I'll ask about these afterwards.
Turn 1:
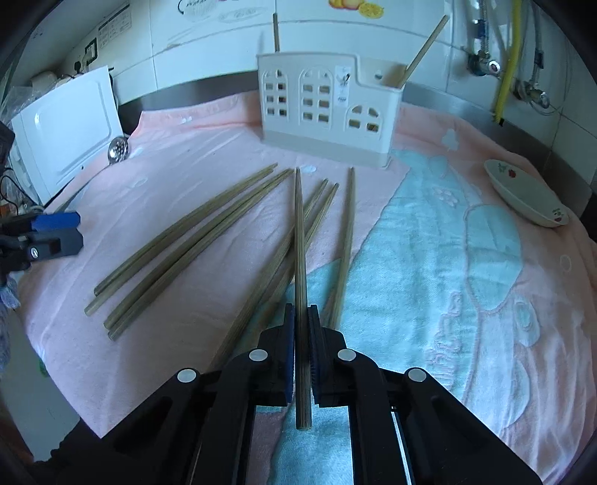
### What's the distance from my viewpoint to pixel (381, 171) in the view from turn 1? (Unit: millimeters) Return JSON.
{"answer_mm": 259}

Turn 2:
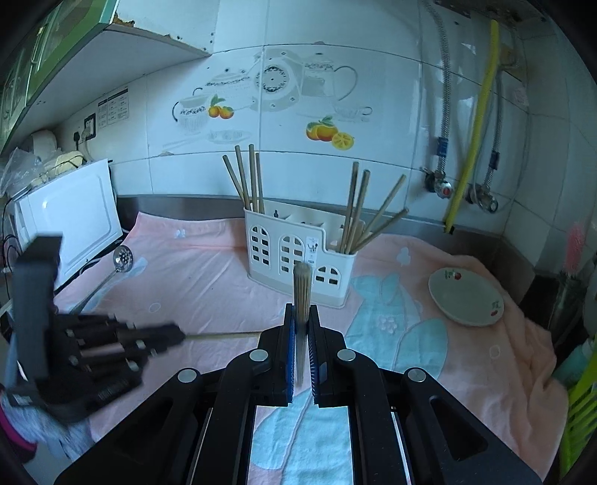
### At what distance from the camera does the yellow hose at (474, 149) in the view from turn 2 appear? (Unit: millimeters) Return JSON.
{"answer_mm": 333}

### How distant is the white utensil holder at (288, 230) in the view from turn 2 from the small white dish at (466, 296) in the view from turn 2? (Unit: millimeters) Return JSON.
{"answer_mm": 396}

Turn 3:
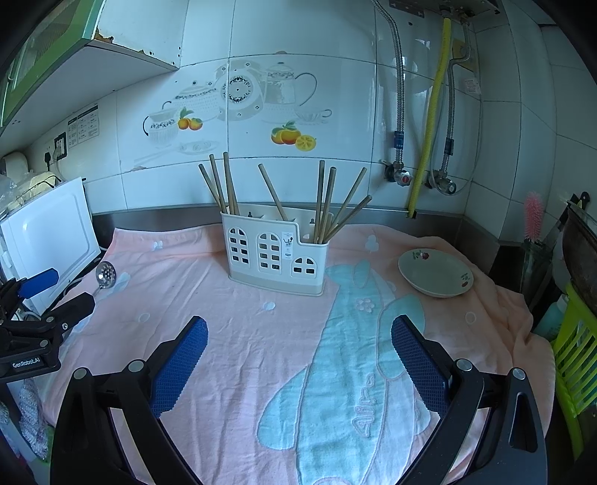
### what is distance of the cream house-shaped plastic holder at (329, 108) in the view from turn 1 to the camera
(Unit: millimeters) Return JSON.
{"answer_mm": 233}

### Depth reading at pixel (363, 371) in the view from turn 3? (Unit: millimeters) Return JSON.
{"answer_mm": 278}

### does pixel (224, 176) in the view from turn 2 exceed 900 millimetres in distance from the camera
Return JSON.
{"answer": false}

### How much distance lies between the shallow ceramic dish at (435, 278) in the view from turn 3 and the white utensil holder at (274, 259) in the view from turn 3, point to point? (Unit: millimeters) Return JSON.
{"answer_mm": 356}

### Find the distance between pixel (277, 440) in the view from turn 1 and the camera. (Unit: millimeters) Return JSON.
{"answer_mm": 85}

